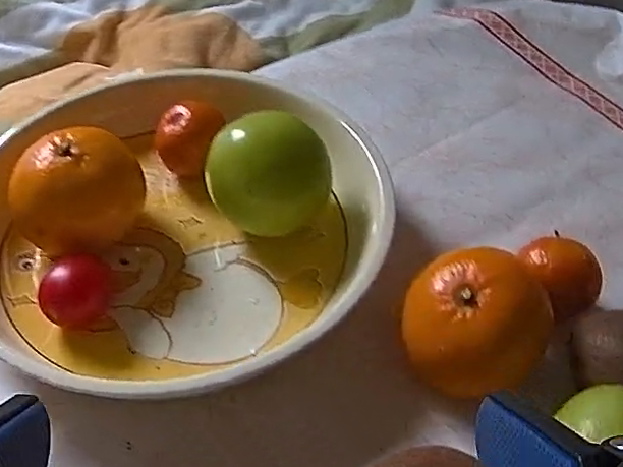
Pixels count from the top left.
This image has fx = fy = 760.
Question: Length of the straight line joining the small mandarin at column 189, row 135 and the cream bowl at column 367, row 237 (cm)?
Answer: about 10.3 cm

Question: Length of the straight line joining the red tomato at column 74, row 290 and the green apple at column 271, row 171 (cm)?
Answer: about 9.7 cm

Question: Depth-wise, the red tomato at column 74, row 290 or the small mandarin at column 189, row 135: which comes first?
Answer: the red tomato

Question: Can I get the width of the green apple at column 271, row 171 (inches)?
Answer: about 2.2 in

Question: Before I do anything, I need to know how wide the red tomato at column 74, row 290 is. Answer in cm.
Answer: about 3.3 cm

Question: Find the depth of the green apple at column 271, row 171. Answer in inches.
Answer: about 12.7 in

